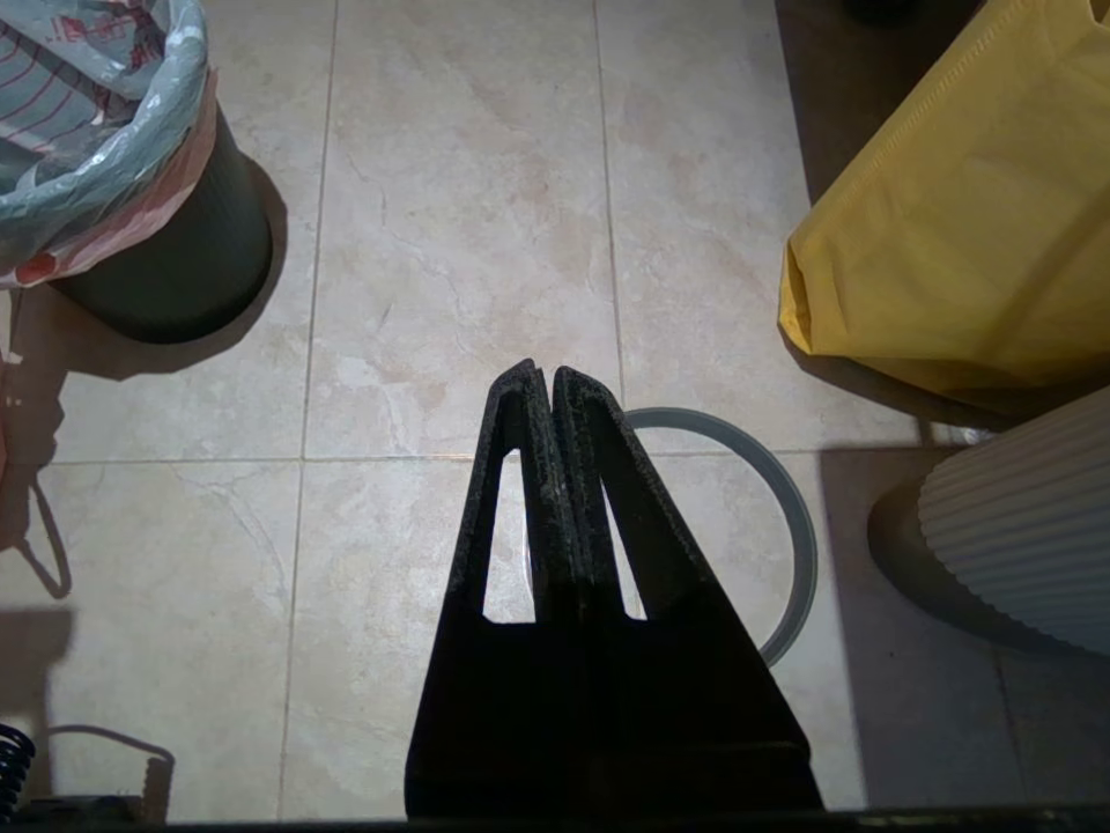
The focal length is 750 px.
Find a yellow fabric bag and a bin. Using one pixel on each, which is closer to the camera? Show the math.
Yellow fabric bag: at (1003, 209), depth ≈ 48.8 cm
Bin: at (168, 260), depth ≈ 61.4 cm
Comparison: 48.8 < 61.4
Closer: yellow fabric bag
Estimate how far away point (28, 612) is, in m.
0.665
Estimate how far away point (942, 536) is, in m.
0.559
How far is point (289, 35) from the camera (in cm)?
83.6
